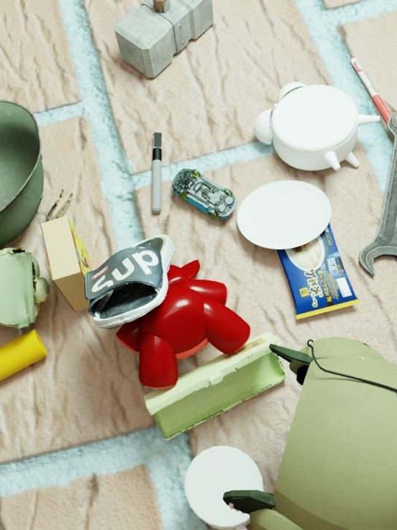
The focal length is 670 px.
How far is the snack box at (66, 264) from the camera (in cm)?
96.3
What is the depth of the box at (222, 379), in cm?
87.0
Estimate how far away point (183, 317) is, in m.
0.852
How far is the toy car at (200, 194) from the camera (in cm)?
102.7
